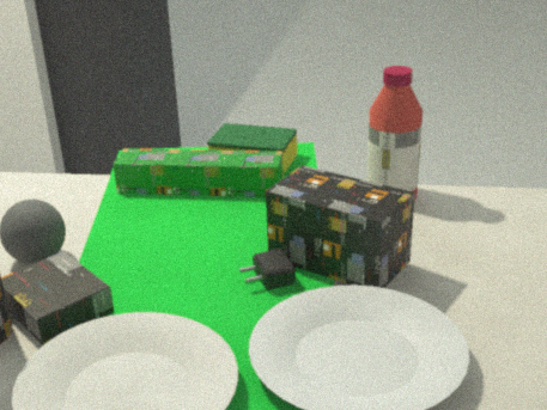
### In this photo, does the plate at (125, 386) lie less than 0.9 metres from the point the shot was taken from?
Yep.

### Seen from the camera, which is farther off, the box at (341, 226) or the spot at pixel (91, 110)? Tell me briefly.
The farther one is the spot at pixel (91, 110).

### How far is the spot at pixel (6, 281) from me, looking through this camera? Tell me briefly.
Approximately 0.723 metres.

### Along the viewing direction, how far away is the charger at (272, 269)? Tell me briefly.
About 0.743 metres.

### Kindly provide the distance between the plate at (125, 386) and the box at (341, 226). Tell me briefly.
About 0.243 metres.

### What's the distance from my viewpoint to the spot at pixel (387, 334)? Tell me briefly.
Estimated at 0.680 metres.

